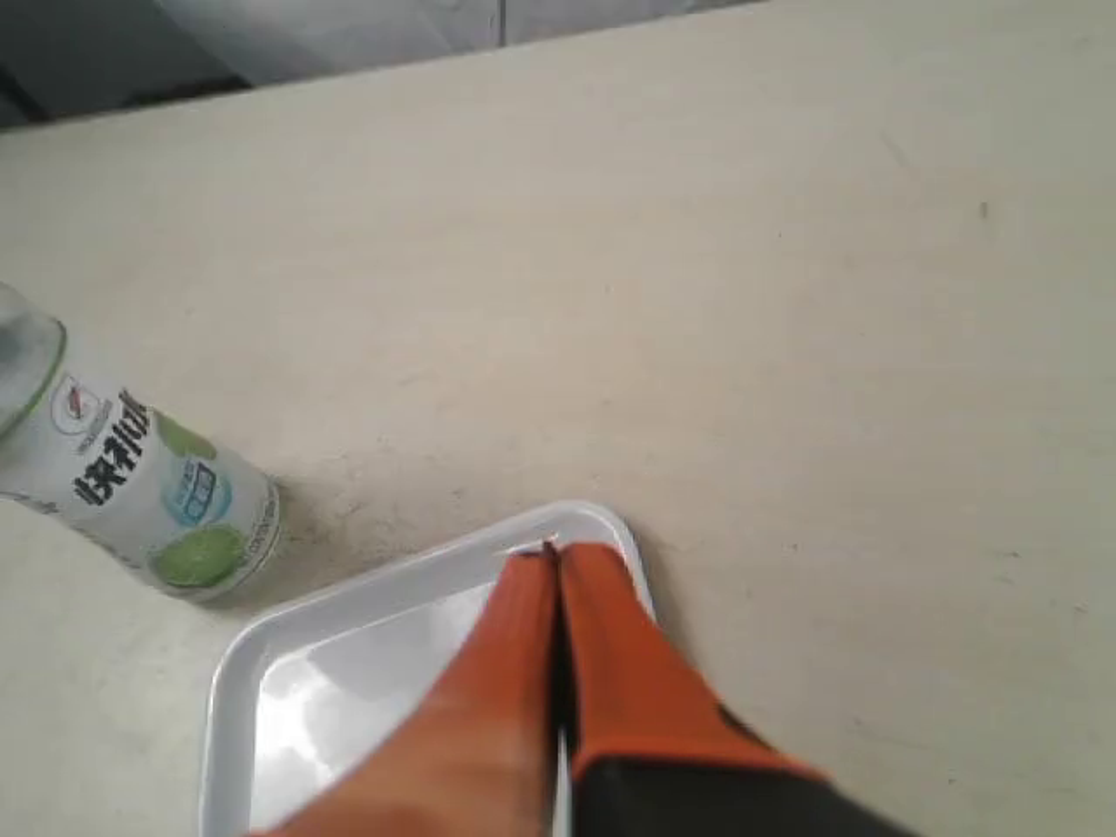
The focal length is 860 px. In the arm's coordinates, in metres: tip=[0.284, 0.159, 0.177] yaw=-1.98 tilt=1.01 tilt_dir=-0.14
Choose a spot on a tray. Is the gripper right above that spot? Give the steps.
Tray: at (332, 672)
Where the gripper would land: (790, 822)
Offset right in the picture ~ -0.179 m
Offset up in the picture ~ 0.063 m
Picture right, in the arm's axes = (cos(yaw), sin(yaw)) = (cos(-1.98), sin(-1.98)) = (-0.398, -0.917)
Picture up, in the arm's axes = (-sin(yaw), cos(yaw)) = (0.917, -0.398)
Move = offset right * picture right + offset up * picture up = -0.179 * (-0.398, -0.917) + 0.063 * (0.917, -0.398) = (0.129, 0.139) m
Goal = tip + move = (0.284, 0.159) + (0.129, 0.139) = (0.413, 0.298) m
Distance to move = sqrt(0.129**2 + 0.139**2) = 0.190 m
Lined up (within 0.02 m)? 0.190 >= 0.02, so no
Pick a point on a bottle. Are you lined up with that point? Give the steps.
Bottle: at (138, 497)
Where the gripper would land: (790, 822)
Offset right in the picture ~ -0.225 m
Offset up in the picture ~ 0.114 m
Picture right, in the arm's axes = (cos(yaw), sin(yaw)) = (cos(-1.98), sin(-1.98)) = (-0.398, -0.917)
Picture up, in the arm's axes = (-sin(yaw), cos(yaw)) = (0.917, -0.398)
Move = offset right * picture right + offset up * picture up = -0.225 * (-0.398, -0.917) + 0.114 * (0.917, -0.398) = (0.194, 0.161) m
Goal = tip + move = (0.284, 0.159) + (0.194, 0.161) = (0.478, 0.320) m
Distance to move = sqrt(0.194**2 + 0.161**2) = 0.252 m
Lined up (within 0.02 m)? 0.252 >= 0.02, so no
